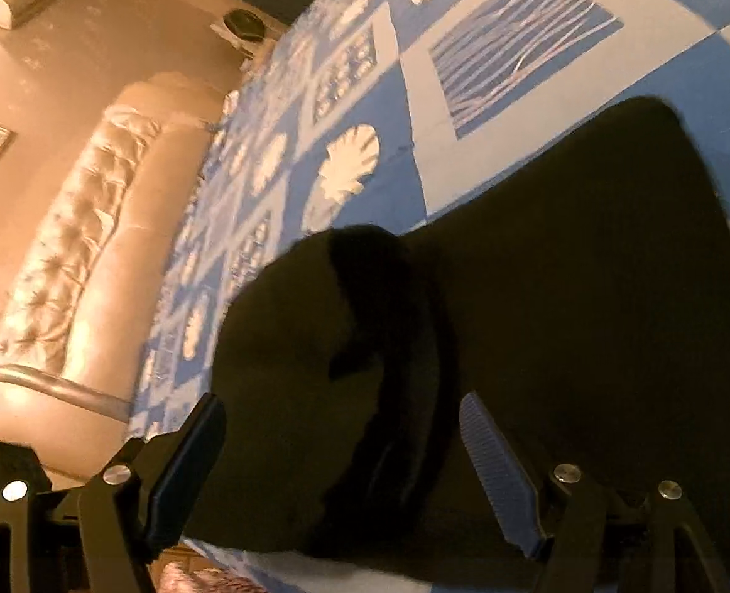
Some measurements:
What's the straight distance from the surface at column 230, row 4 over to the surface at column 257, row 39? 0.54 meters
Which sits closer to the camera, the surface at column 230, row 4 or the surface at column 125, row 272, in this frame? the surface at column 125, row 272
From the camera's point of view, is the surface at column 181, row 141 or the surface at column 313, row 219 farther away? the surface at column 181, row 141
